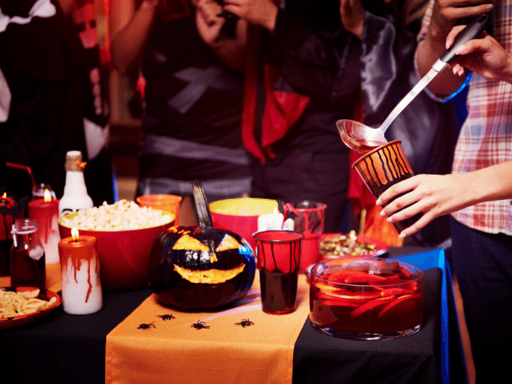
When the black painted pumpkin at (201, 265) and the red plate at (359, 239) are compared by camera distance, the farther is the red plate.
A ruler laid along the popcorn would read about twenty-three centimetres.
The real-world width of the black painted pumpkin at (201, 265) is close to twenty centimetres.
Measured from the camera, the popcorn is one hundred thirty-four centimetres away.
